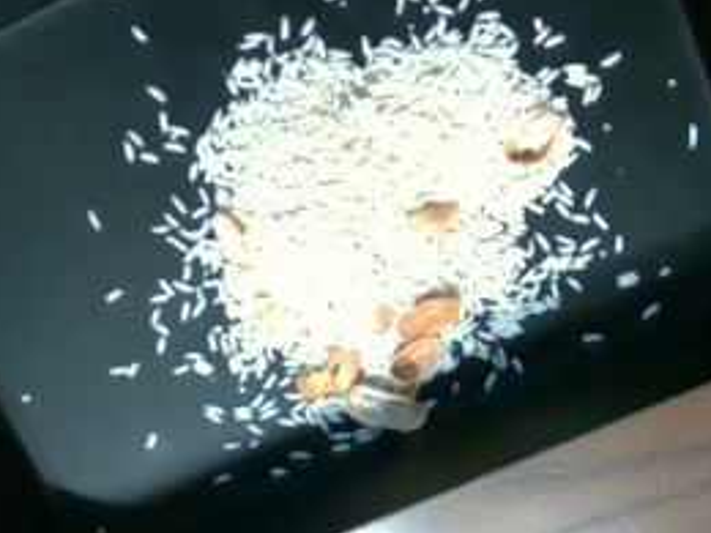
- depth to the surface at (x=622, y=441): 29.8 cm
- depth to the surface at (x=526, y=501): 30.1 cm
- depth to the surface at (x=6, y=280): 28.2 cm
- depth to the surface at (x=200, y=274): 28.2 cm
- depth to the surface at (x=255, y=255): 28.0 cm
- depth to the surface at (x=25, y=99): 27.3 cm
